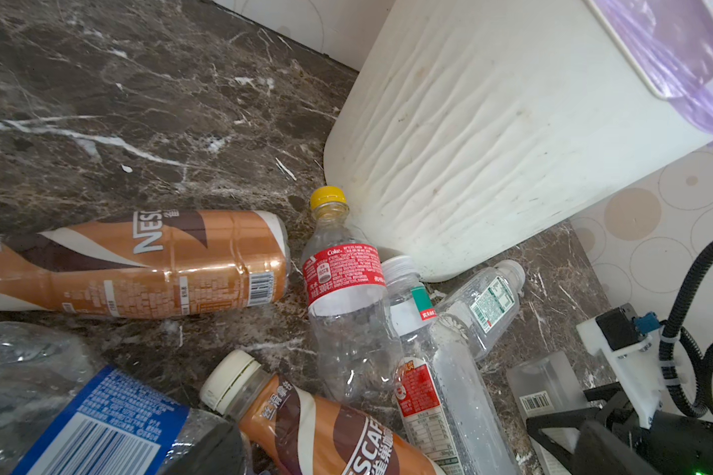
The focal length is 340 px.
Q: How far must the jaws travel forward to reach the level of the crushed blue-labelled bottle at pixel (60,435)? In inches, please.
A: 1.0 inches
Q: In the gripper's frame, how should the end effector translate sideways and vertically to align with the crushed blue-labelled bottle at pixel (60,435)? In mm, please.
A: left 129 millimetres, down 27 millimetres
